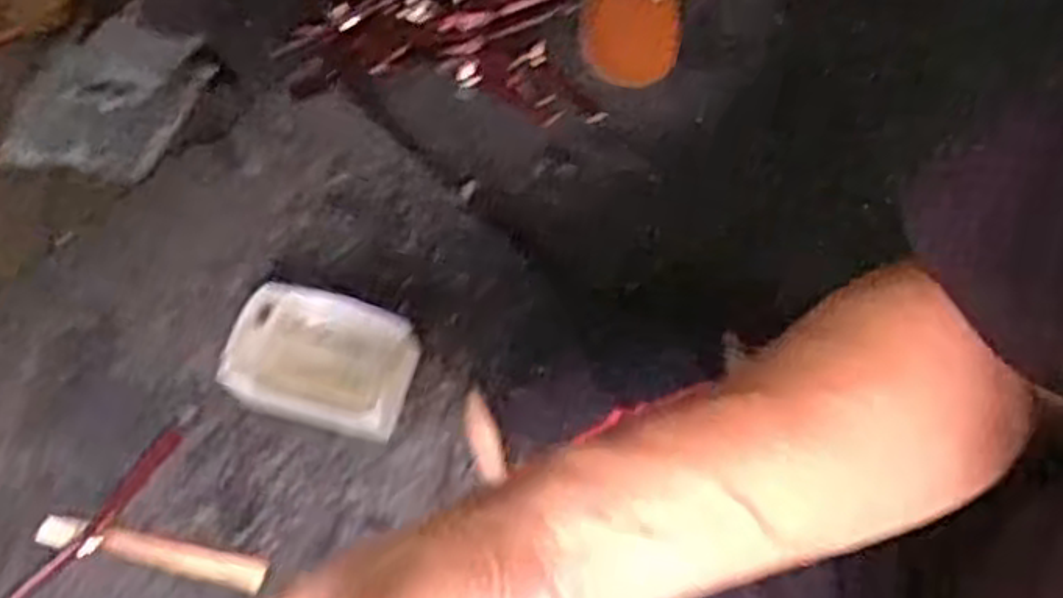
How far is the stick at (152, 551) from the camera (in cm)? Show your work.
Edge pixels: (39, 524), (266, 579)
Physical size ~ 13.7 cm
Size in pixels = sqrt((266 - 39)**2 + (579 - 524)**2) = 234 px
Focal length ~ 1080 px
Depth = focal length * physical size / size in pixels = 1080 * 13.7 / 234 = 63.2 cm
